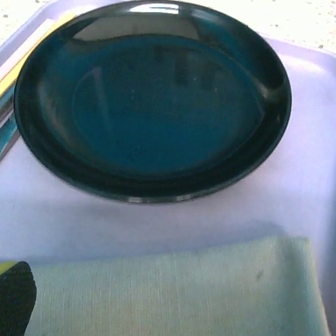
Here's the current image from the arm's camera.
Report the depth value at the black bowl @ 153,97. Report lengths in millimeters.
199 mm.
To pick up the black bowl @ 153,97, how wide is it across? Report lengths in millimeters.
146 mm.
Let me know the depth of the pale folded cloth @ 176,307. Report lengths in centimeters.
12.7 cm.
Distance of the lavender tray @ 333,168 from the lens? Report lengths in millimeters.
187 mm.
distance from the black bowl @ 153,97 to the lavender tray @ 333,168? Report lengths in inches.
4.3 in.
